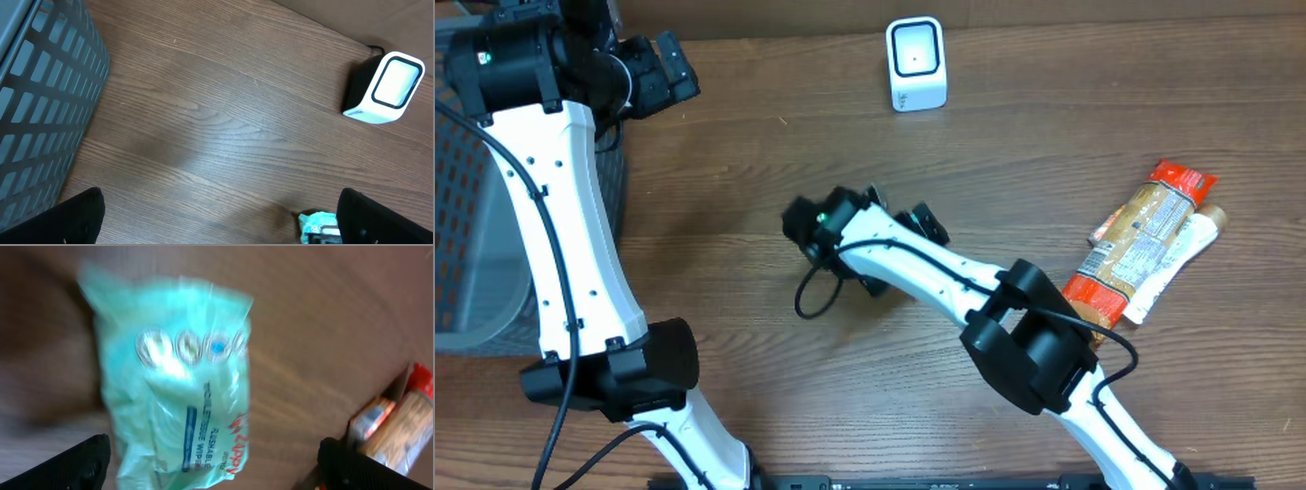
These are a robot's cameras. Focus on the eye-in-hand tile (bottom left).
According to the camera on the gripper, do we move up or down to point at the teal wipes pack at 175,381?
up
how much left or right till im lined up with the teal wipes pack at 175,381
left 1.9 cm
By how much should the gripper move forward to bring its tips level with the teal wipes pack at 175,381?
2.1 cm
